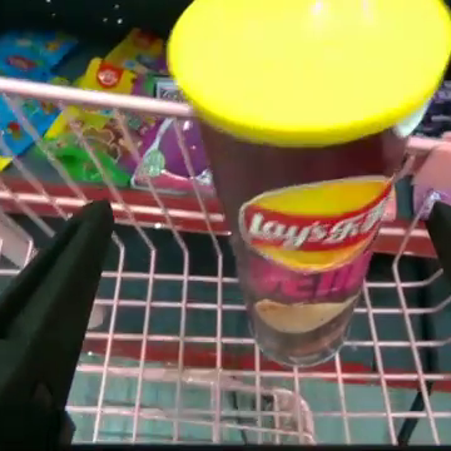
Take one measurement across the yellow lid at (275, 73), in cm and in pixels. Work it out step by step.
Actual size ≈ 5.9 cm
Endpoints: (172, 73), (442, 73)
Size in pixels = 442 - 172 = 270 px
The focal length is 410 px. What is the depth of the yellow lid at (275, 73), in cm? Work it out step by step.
Distance = focal length × actual size / size in pixels = 410 × 5.9 / 270 = 9.0 cm
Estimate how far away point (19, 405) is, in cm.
7.2
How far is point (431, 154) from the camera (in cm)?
19.0
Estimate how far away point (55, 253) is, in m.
0.101
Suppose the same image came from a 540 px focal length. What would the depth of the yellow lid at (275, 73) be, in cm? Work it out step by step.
Distance = focal length × actual size / size in pixels = 540 × 5.9 / 270 = 11.8 cm
